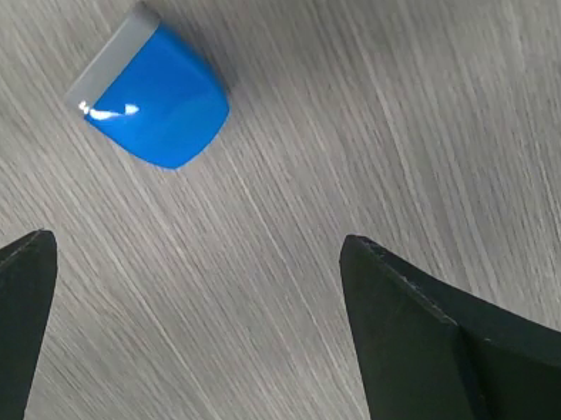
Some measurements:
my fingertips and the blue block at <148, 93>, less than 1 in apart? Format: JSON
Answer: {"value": false}
